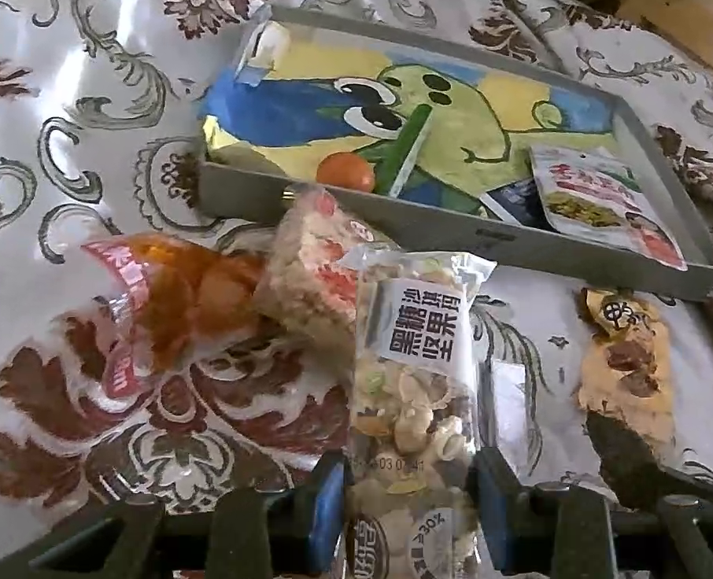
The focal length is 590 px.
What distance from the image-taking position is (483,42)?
1.951ft

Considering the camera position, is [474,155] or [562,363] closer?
[562,363]

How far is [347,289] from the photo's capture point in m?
0.240

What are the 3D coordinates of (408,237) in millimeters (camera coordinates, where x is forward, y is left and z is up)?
(327, -29, 29)

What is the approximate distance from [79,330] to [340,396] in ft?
0.359

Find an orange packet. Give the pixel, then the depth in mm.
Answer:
(168, 298), 224 mm

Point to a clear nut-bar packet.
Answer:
[418,377]

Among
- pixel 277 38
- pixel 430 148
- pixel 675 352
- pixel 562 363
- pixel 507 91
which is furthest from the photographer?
pixel 507 91

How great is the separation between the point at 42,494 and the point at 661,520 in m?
0.169

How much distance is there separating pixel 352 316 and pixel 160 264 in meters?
0.078

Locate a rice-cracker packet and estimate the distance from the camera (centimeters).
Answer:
(311,274), 23.0 centimeters

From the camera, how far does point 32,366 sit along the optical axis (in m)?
0.184

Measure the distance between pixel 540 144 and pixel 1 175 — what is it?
40.4 centimetres

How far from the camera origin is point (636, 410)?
289 millimetres

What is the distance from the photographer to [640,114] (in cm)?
53.0

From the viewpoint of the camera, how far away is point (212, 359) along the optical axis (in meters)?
0.236

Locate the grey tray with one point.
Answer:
[484,241]

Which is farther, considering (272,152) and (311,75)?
(311,75)

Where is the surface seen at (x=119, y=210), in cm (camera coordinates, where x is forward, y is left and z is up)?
(30.0, 12.9, 4.4)

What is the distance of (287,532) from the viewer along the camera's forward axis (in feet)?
0.298

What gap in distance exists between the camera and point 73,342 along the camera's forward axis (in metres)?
0.200
